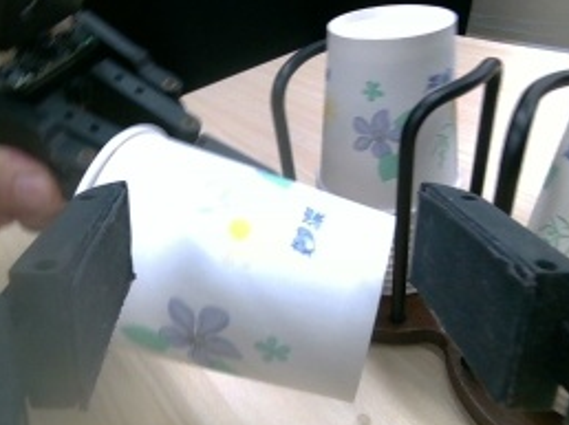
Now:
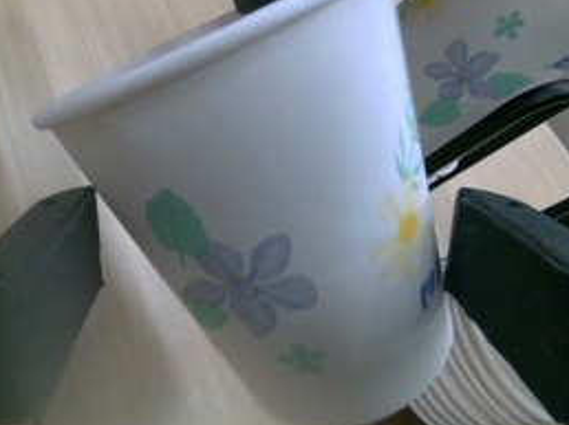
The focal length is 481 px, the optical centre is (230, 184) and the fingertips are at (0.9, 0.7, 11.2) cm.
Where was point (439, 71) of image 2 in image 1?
[363, 143]
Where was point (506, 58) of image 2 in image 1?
[391, 108]
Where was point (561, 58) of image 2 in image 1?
[428, 80]
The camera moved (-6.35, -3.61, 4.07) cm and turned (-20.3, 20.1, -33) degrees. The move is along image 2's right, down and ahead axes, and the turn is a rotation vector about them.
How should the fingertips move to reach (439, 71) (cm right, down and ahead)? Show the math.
Same point in image 1: (363, 143)
Lens distortion: small
With the camera's turn undone = (363, 143) rotated by (20.3, -20.1, 33) degrees = (252, 9)
Shift in x = 252 − 439 = -187 px
Pixels from centre = 252 − 230 = 22 px
Depth = (focal length × move right − pixels from centre × move ahead) ÷ shift = (481 × (-6.35) − 22 × 4.07) ÷ (-187) = (-3054.35 − 89.54) ÷ (-187) = -3143.89 ÷ (-187) = 16.8 cm
Right of the camera = (x − centre x) × depth ÷ focal length = (439 − 230) × 16.8 ÷ 481 = 7.3 cm
Down from the camera = (y − centre y) × depth ÷ focal length = (71 − 184) × 16.8 ÷ 481 = -3.9 cm
Offset = (right, down, depth) − fingertips = (7.3, -3.9, 16.8) − (0.9, 0.7, 11.2) = (6.4, -4.6, 5.6) cm
Between the fingers? no
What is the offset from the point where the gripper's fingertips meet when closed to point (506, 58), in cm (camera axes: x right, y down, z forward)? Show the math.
Same point in image 1: (391, 108)
Lens distortion: small
With the camera's turn undone = (391, 108) rotated by (20.3, -20.1, 33) degrees = (295, -4)
Shift in x = 295 − 506 = -211 px
Pixels from centre = 295 − 230 = 65 px
Depth = (focal length × move right − pixels from centre × move ahead) ÷ shift = (481 × (-6.35) − 65 × 4.07) ÷ (-211) = (-3054.35 − 264.55) ÷ (-211) = -3318.9 ÷ (-211) = 15.7 cm
Right of the camera = (x − centre x) × depth ÷ focal length = (506 − 230) × 15.7 ÷ 481 = 9.0 cm
Down from the camera = (y − centre y) × depth ÷ focal length = (58 − 184) × 15.7 ÷ 481 = -4.1 cm
Offset = (right, down, depth) − fingertips = (9.0, -4.1, 15.7) − (0.9, 0.7, 11.2) = (8.1, -4.8, 4.5) cm
Between the fingers? no
